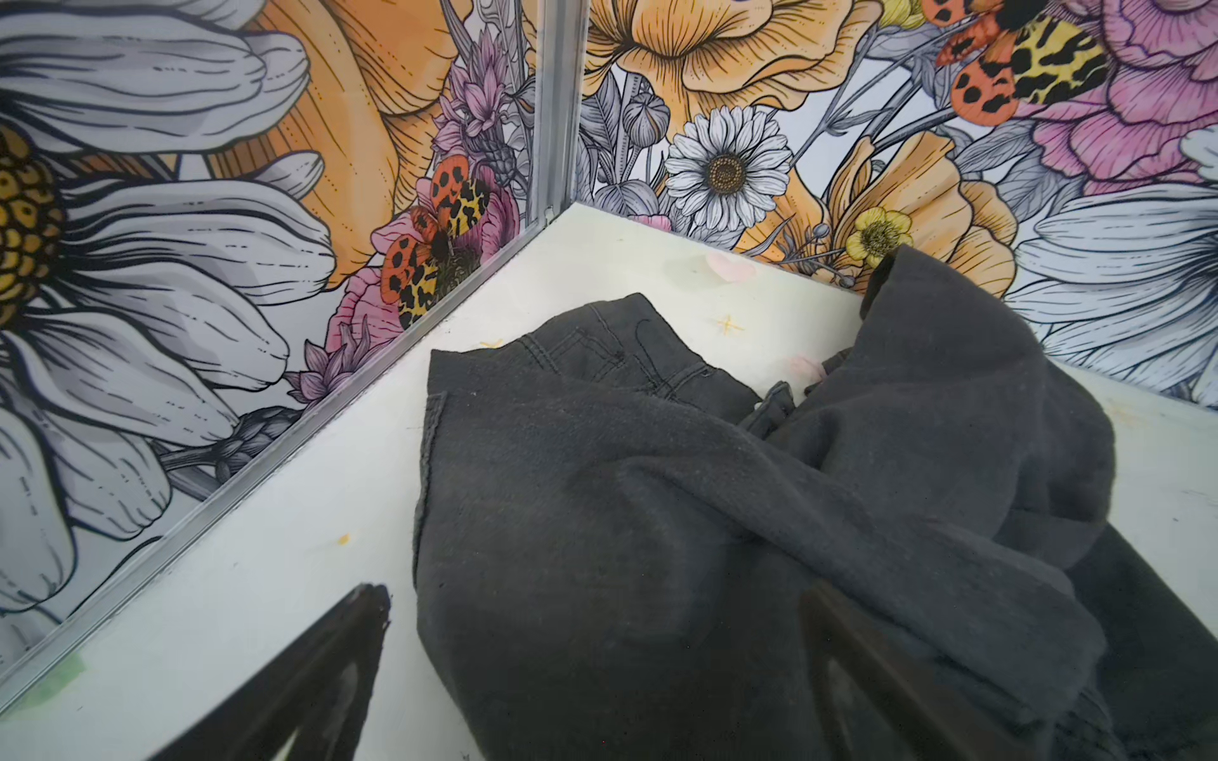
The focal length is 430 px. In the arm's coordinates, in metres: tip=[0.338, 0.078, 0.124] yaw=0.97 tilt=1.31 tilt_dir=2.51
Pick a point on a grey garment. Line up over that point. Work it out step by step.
Grey garment: pixel (628, 529)
Spot straight below the gripper: (567, 688)
Gap right in the image ≈ 0.021 m
Gap up in the image ≈ 0.047 m
Image right, in the arm's axes = (cos(yaw), sin(yaw)) = (cos(0.97), sin(0.97)) = (0.565, 0.825)
Image up, in the arm's axes = (-sin(yaw), cos(yaw)) = (-0.825, 0.565)
Move = gap right · image right + gap up · image up = 0.021 · (0.565, 0.825) + 0.047 · (-0.825, 0.565) = (-0.027, 0.044) m
New position = tip + move = (0.338, 0.078) + (-0.027, 0.044) = (0.311, 0.122) m
Length of the move = √((-0.027)² + 0.044²) = 0.052 m
Lined up before moving (within 0.02 m)? 0.052 ≥ 0.02, so no
